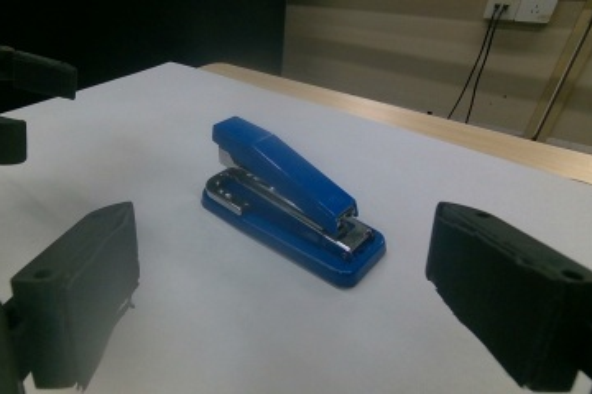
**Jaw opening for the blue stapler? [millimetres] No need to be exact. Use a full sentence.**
The width across the blue stapler works out to 58 mm.

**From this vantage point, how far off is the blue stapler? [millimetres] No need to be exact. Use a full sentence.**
The blue stapler is at a depth of 241 mm.

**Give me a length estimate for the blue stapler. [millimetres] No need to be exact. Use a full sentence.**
The overall length of the blue stapler works out to 130 mm.

